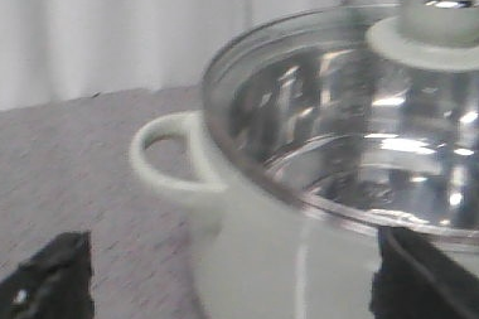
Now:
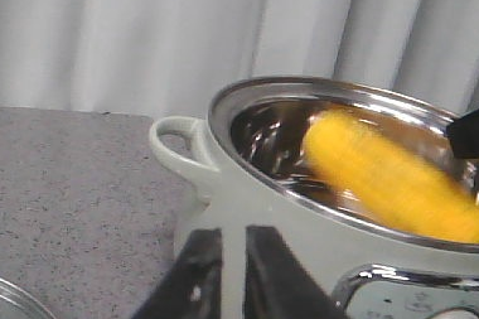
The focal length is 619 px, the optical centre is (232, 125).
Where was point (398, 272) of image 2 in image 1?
out of view
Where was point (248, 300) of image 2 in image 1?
on the gripper
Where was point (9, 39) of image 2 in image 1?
out of view
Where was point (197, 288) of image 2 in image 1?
on the gripper
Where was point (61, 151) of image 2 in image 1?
[51, 158]
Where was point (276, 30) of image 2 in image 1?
out of view
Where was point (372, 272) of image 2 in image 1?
hidden
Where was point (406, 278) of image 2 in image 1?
out of view
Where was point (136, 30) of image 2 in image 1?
out of view
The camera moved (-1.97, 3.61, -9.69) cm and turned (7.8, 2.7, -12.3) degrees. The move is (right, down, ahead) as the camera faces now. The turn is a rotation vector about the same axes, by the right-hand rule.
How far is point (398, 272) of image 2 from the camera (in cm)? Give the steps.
Match in image 1: out of view, so can't triangulate
Depth ≈ 31.2 cm
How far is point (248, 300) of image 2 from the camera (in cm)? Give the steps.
Match in image 1: it moves with the camera, so can't triangulate
Depth ≈ 10.0 cm
